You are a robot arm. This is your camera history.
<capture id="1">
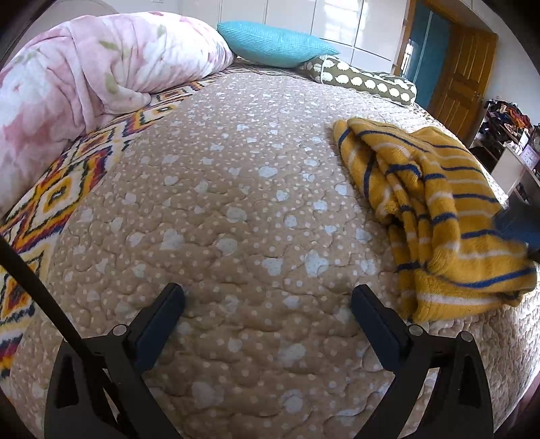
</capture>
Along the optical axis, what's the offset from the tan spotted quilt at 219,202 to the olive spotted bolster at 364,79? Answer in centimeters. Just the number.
36.9
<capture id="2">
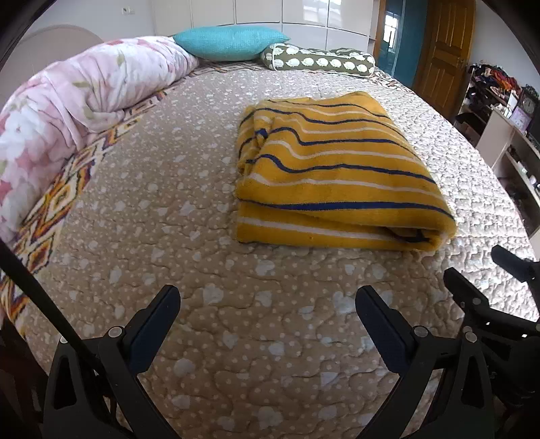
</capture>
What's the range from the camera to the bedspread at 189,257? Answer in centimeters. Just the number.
17.0
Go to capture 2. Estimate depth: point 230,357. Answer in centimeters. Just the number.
12.0
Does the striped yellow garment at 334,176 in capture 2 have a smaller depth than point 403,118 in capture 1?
Yes
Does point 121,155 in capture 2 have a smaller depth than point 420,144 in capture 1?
No
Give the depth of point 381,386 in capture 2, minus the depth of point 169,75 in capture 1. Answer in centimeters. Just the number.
-24.5
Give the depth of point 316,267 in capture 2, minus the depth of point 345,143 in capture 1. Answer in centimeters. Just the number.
-5.4
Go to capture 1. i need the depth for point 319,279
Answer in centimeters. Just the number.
12.4
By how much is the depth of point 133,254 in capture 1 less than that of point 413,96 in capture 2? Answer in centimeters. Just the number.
39.3
